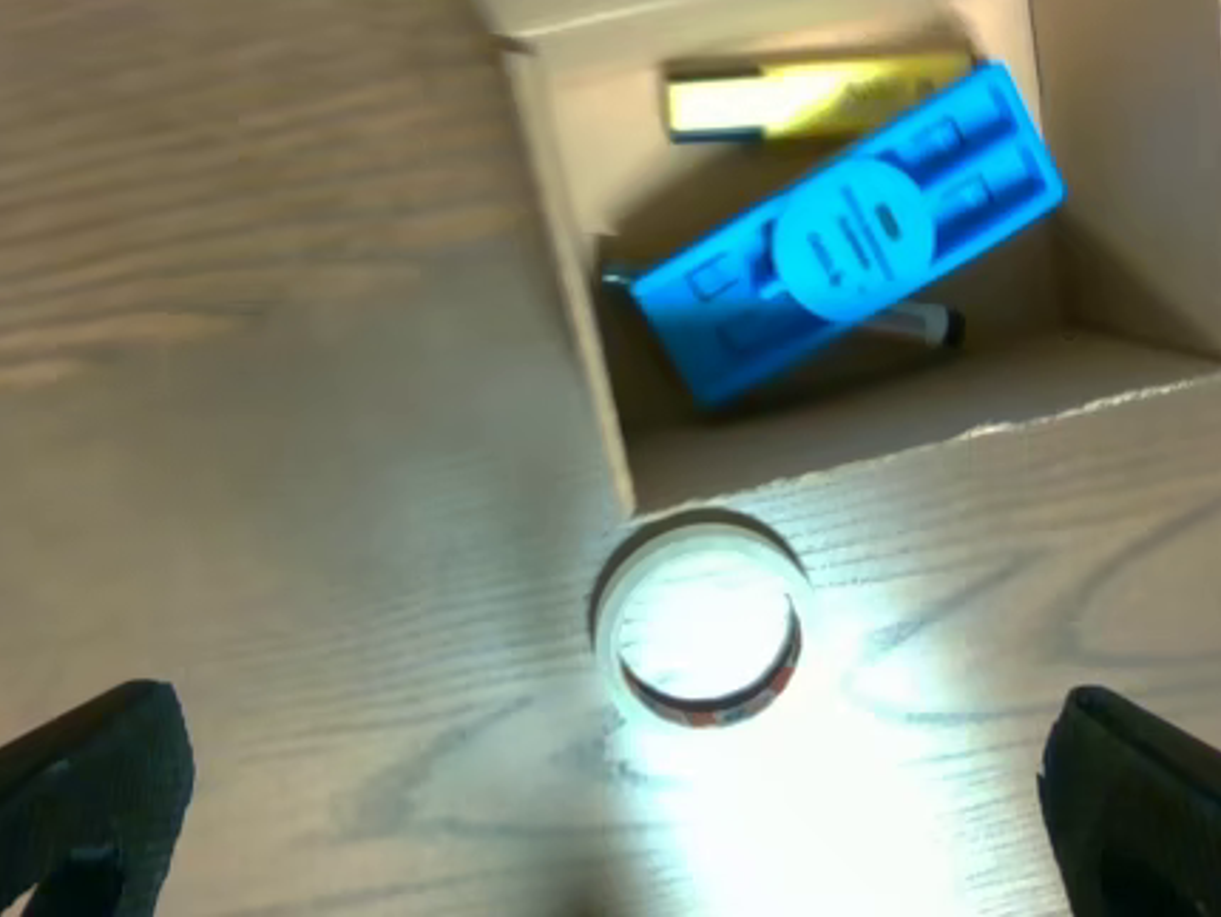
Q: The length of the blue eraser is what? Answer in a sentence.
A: The maximum extent of the blue eraser is roughly 14 cm.
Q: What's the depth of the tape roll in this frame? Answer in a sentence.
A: From the lens, the tape roll is about 36 cm away.
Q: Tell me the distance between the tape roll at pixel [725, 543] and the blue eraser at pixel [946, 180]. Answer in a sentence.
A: Between the tape roll at pixel [725, 543] and the blue eraser at pixel [946, 180], the distance is 16 cm.
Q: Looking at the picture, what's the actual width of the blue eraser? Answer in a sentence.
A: The blue eraser has a width of 5 cm.
